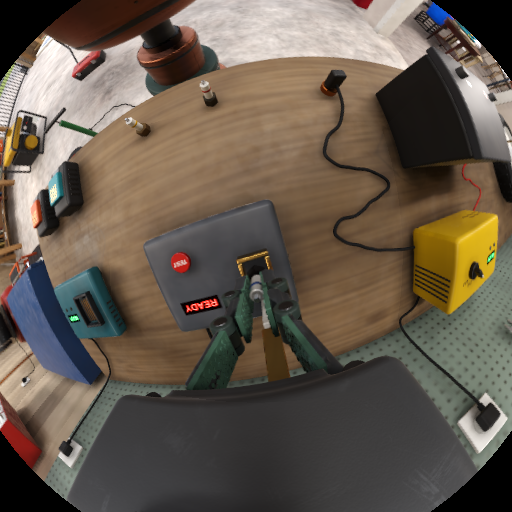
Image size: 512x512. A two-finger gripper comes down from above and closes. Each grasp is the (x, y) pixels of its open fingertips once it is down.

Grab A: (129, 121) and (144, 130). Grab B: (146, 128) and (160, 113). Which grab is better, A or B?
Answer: A

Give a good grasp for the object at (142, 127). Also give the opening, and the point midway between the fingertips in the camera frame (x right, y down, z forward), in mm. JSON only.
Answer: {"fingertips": [[130, 134], [143, 118]], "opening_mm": 34, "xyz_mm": [-197, -215, 211]}

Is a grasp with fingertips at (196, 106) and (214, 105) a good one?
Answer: No

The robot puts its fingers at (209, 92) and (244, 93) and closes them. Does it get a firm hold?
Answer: No

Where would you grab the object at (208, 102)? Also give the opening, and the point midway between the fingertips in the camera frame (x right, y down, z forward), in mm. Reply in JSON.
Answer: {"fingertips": [[197, 97], [218, 88]], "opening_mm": 35, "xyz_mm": [-74, -250, 202]}

